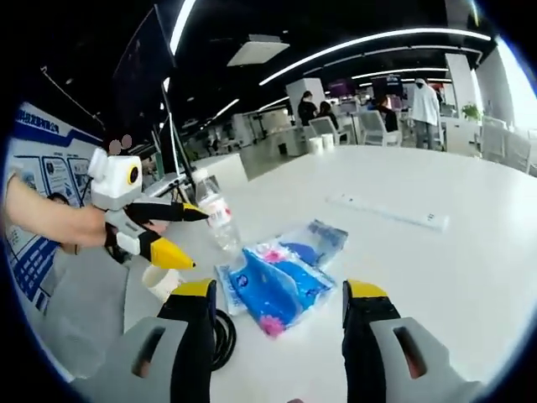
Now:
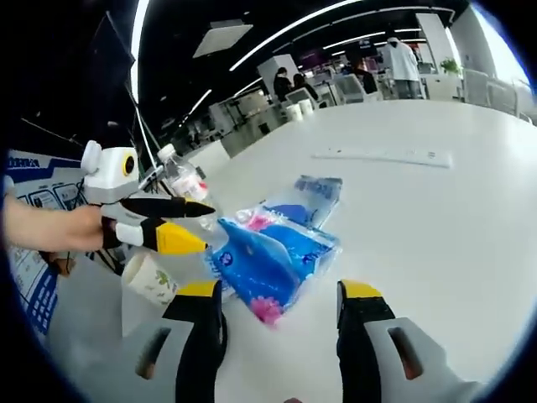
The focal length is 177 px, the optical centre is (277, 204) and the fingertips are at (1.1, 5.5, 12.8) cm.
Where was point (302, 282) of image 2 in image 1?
[304, 311]
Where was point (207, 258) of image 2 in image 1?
[225, 277]
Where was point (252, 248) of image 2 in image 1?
[266, 277]
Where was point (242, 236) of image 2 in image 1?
[259, 266]
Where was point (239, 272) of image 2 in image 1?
[252, 293]
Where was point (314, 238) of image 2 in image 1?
[318, 277]
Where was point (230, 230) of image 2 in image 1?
[249, 258]
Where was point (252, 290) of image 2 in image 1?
[262, 309]
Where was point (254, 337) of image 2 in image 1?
[259, 346]
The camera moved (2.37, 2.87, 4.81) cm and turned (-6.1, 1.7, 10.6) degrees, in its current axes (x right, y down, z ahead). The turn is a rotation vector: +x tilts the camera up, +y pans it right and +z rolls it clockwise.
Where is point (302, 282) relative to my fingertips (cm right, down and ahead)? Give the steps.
Match in image 1: (304, 311)
Lens distortion: too large to triangulate
Estimated depth ≈ 13.2 cm
Right of the camera ≈ 2.0 cm
Down from the camera ≈ 6.3 cm
From the fingertips = (right, down, depth) − fingertips = (2.0, 6.3, 13.2) − (1.1, 5.5, 12.8) = (0.9, 0.8, 0.4) cm
Between the fingers? yes
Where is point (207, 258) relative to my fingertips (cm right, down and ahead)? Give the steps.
Match in image 1: (225, 277)
Lens distortion: too large to triangulate
Estimated depth ≈ 22.0 cm
Right of the camera ≈ -9.5 cm
Down from the camera ≈ 7.2 cm
From the fingertips = (right, down, depth) − fingertips = (-9.5, 7.2, 22.0) − (1.1, 5.5, 12.8) = (-10.6, 1.7, 9.2) cm
Between the fingers? no
